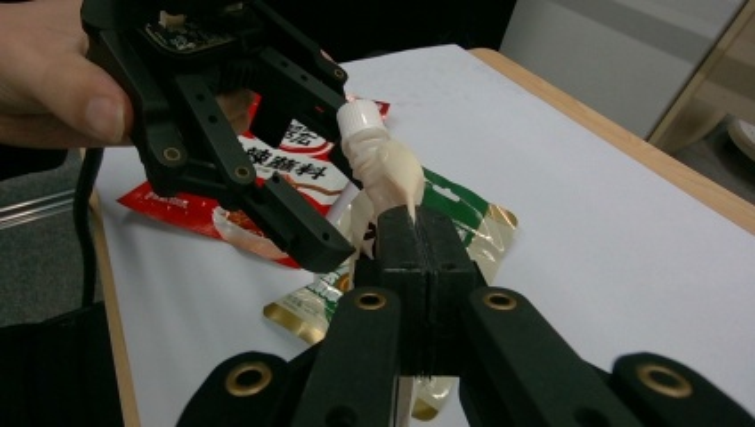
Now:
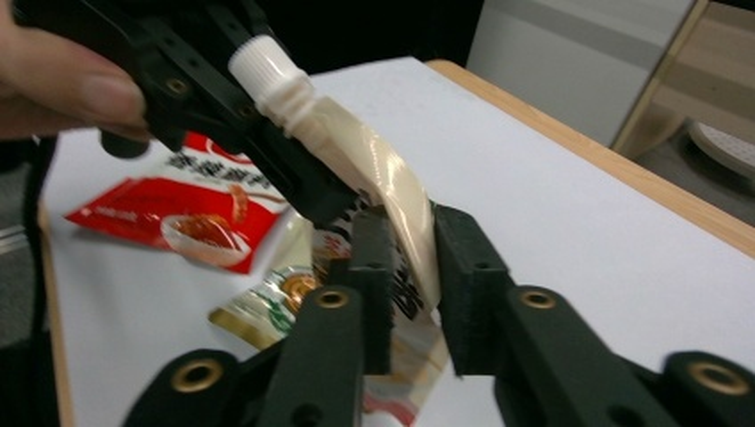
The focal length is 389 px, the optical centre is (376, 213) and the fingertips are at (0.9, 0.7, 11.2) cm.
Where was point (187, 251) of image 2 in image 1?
[238, 242]
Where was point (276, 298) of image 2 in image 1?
[332, 296]
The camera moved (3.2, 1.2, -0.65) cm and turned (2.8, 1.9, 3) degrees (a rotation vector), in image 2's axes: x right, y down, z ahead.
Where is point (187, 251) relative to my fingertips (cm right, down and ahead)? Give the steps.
In image 1: (238, 242)
Lens distortion: small
Without the rotation = (238, 242) rotated by (-2.8, -1.9, -3) degrees = (225, 269)
Parallax in x = 225 − 187 = 38 px
Pixels from centre = 225 − 376 = -151 px
Depth = (focal length × move right − pixels from centre × move ahead) ÷ parallax = (389 × 3.2 − (-151) × (-0.65)) ÷ 38 = (1244.8 − 98.15) ÷ 38 = 1146.65 ÷ 38 = 30.2 cm
Right of the camera = (x − centre x) × depth ÷ focal length = (187 − 376) × 30.2 ÷ 389 = -14.7 cm
Down from the camera = (y − centre y) × depth ÷ focal length = (251 − 213) × 30.2 ÷ 389 = 3.0 cm
Offset = (right, down, depth) − fingertips = (-14.7, 3.0, 30.2) − (0.9, 0.7, 11.2) = (-15.6, 2.3, 19.0) cm
Between the fingers? no
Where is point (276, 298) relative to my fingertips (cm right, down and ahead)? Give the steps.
In image 1: (332, 296)
Lens distortion: small
Without the rotation = (332, 296) rotated by (-2.8, -1.9, -3) degrees = (323, 319)
Parallax in x = 323 − 276 = 47 px
Pixels from centre = 323 − 376 = -53 px
Depth = (focal length × move right − pixels from centre × move ahead) ÷ parallax = (389 × 3.2 − (-53) × (-0.65)) ÷ 47 = (1244.8 − 34.45) ÷ 47 = 1210.35 ÷ 47 = 25.8 cm
Right of the camera = (x − centre x) × depth ÷ focal length = (276 − 376) × 25.8 ÷ 389 = -6.6 cm
Down from the camera = (y − centre y) × depth ÷ focal length = (298 − 213) × 25.8 ÷ 389 = 5.6 cm
Offset = (right, down, depth) − fingertips = (-6.6, 5.6, 25.8) − (0.9, 0.7, 11.2) = (-7.5, 4.9, 14.6) cm
Between the fingers? no
